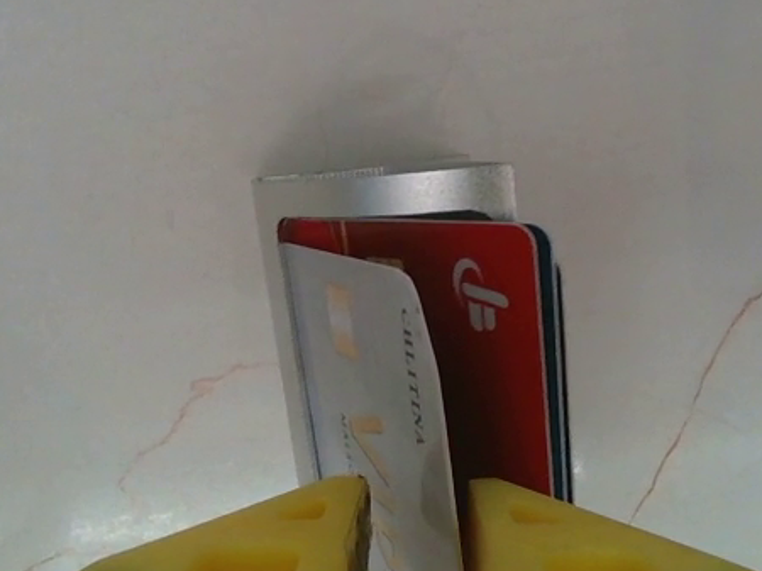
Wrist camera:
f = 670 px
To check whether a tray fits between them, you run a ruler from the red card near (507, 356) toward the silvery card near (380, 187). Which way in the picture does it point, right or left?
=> left
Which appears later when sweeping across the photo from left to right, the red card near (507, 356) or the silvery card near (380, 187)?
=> the red card
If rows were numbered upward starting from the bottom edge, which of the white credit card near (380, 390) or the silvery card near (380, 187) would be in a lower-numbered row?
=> the white credit card
